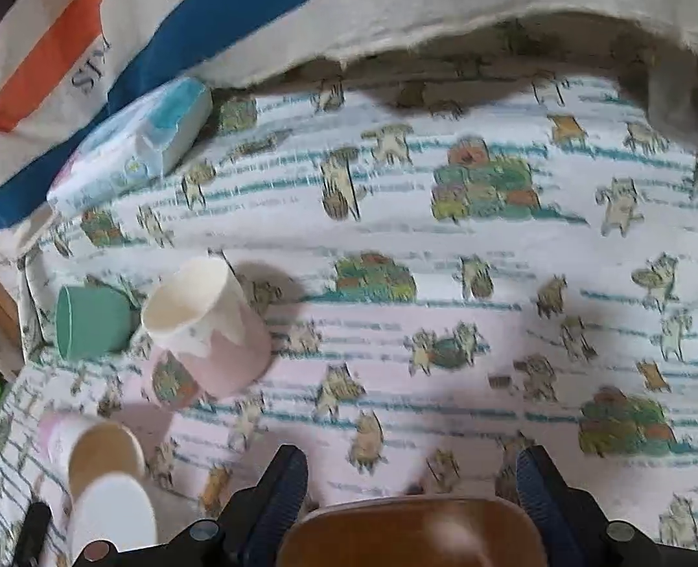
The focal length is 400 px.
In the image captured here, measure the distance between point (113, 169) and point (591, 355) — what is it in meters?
0.456

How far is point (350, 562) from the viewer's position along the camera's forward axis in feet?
0.227

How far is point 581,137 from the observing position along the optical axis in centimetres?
21.2

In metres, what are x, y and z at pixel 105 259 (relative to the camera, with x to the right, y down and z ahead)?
(-0.297, -0.041, 0.419)

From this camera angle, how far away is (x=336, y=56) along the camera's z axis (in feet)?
0.684

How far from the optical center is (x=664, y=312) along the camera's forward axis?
25.6 centimetres

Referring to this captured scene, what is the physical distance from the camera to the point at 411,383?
287 mm

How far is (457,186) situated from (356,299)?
151 mm

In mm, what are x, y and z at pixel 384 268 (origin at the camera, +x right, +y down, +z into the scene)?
(30, -13, 341)

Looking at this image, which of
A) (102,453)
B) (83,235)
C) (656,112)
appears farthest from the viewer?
(83,235)

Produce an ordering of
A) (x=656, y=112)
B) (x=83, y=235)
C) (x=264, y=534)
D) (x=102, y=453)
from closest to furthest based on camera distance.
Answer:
(x=264, y=534) → (x=656, y=112) → (x=102, y=453) → (x=83, y=235)

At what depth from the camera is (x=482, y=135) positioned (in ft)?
0.774

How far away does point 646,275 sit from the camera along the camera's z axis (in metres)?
0.254

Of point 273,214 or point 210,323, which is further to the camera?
point 273,214

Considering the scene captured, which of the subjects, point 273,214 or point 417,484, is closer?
point 417,484

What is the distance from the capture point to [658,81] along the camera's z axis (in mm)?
179

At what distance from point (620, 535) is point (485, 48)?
38.1 cm

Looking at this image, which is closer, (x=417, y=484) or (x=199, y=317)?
(x=417, y=484)

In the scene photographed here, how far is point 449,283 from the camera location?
334 millimetres

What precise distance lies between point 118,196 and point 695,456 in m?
0.539

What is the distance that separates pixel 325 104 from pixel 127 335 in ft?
1.152

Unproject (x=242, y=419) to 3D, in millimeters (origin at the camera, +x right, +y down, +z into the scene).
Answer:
(-90, 107, 303)

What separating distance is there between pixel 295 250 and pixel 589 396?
26.5 centimetres
